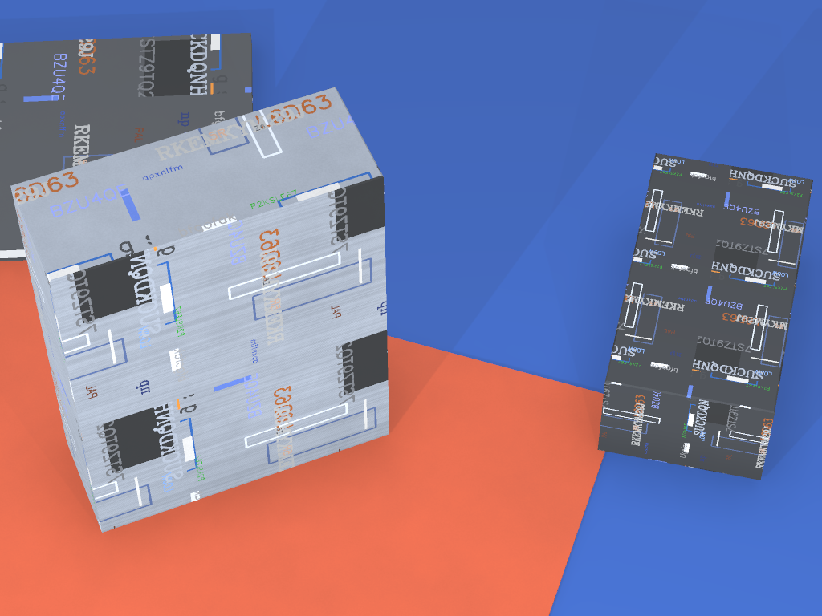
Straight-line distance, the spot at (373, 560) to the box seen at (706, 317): 0.7 feet.
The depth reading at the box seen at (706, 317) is 4.1 feet.
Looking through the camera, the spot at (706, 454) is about 4.1 feet away.
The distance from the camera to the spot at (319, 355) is 3.9 feet.
